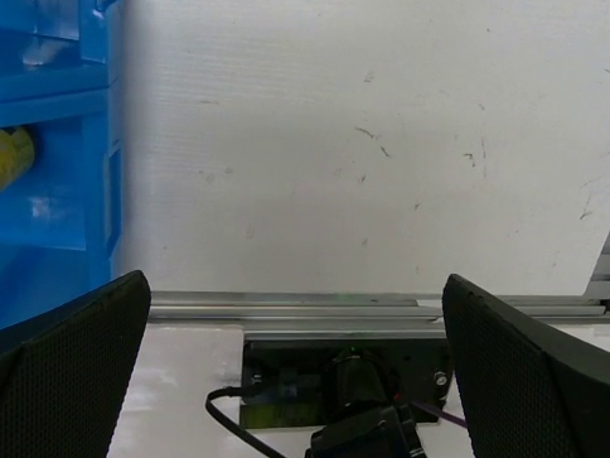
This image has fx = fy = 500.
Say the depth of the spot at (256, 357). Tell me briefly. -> Looks like 44.4 centimetres.
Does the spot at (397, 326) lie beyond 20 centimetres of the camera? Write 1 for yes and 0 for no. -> 1
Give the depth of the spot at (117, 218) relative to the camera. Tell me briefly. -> That's 33.9 centimetres.
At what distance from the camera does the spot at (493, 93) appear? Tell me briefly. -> Close to 35.6 centimetres.
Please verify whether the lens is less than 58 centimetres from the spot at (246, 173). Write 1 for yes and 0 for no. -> 1
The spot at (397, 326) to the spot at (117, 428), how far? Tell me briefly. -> They're about 27.8 centimetres apart.
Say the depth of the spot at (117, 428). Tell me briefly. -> The depth is 46.2 centimetres.
